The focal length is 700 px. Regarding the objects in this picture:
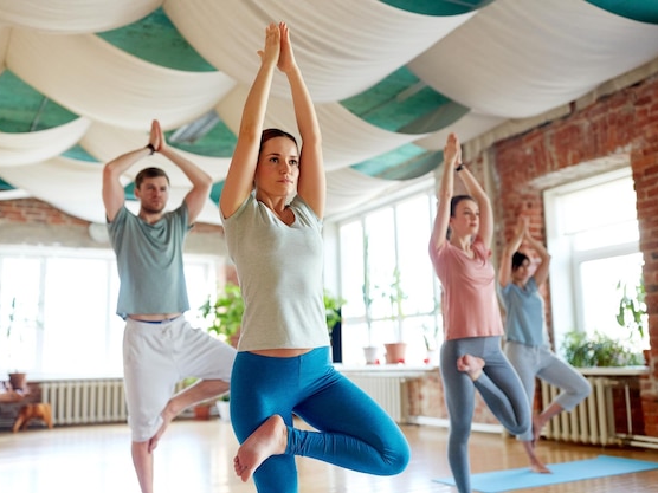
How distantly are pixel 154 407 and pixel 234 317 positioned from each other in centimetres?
642

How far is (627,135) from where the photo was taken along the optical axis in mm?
5391

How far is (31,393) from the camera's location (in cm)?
907

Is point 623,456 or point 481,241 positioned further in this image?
point 623,456

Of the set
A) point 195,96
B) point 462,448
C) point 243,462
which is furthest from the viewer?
point 195,96

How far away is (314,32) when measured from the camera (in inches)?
157

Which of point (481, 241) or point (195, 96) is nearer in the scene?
point (481, 241)

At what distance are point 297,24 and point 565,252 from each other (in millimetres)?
3729

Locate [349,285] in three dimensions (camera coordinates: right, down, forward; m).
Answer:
(0.30, 0.56, 10.09)

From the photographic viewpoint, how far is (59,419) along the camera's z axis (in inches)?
354

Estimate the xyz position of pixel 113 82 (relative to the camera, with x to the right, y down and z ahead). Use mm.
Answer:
(-1531, -1166, 4947)

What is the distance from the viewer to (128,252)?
314 centimetres

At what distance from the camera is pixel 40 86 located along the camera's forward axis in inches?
208

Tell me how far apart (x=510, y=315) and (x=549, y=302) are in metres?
2.06

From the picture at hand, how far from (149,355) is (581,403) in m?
3.87

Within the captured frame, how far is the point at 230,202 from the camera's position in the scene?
1895 millimetres

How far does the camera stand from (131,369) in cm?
303

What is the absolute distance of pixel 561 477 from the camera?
4.06m

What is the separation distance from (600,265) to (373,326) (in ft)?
12.3

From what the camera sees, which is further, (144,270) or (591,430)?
(591,430)

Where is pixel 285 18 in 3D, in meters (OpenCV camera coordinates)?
(-0.24, -1.27, 3.88)

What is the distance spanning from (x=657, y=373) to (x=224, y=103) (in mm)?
3933

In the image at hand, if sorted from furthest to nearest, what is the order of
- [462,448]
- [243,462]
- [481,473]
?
1. [481,473]
2. [462,448]
3. [243,462]
